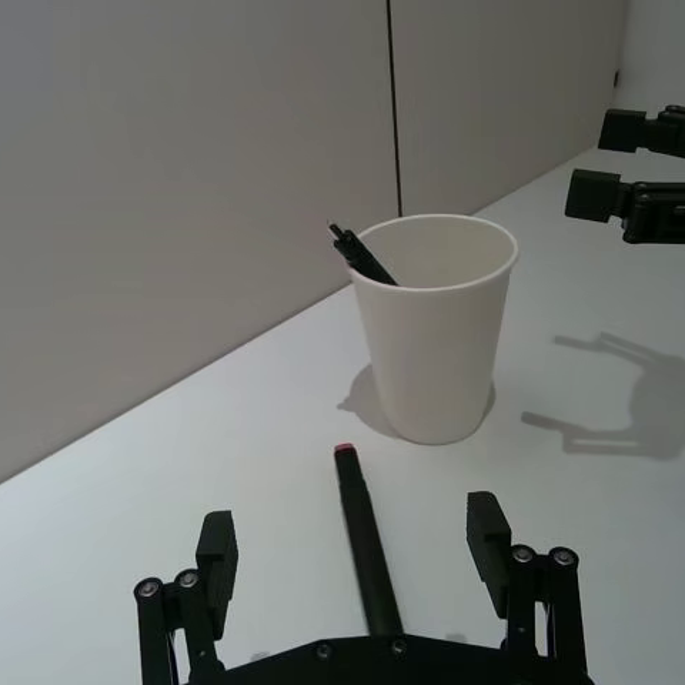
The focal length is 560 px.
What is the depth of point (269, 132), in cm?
38.4
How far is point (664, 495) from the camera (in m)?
0.281
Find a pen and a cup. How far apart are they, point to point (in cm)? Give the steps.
Pen: at (363, 535), depth ≈ 26.5 cm
Cup: at (430, 328), depth ≈ 26.7 cm
Gap across the image ≈ 10.3 cm
Depth gap = 26.7 - 26.5 = 0.2 cm
Straight-line distance = √(gap across the image² + depth gap²) = √(10.3² + 0.2²) = 10.3 cm
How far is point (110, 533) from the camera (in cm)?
29.1
